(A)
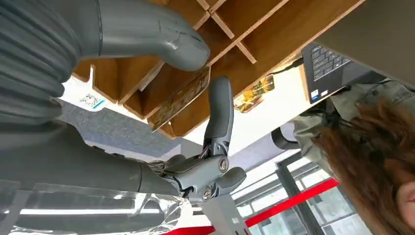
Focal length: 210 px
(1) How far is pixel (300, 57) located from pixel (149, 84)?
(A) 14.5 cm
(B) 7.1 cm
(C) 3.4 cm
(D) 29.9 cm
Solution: D
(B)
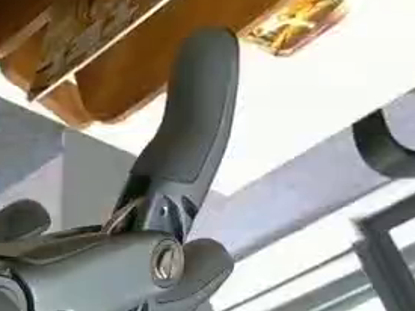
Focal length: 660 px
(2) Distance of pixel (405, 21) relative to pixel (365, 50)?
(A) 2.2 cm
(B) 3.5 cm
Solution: B
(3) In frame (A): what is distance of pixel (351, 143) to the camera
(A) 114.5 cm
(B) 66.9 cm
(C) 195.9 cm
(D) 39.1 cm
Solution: B
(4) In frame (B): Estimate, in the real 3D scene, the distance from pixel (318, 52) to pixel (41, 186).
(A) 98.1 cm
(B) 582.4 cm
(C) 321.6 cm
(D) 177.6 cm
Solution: D
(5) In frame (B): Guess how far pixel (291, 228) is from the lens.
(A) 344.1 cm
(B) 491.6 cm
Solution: A
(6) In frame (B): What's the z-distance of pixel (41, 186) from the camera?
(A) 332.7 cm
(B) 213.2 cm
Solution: B
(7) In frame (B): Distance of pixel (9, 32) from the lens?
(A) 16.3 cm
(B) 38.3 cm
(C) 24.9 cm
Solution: A
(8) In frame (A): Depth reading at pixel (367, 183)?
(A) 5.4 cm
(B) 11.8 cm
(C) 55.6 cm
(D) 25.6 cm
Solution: C
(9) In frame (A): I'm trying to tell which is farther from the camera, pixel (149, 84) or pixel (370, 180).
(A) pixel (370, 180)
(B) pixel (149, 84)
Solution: A
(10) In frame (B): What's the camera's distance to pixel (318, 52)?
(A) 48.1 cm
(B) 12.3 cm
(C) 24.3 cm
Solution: A
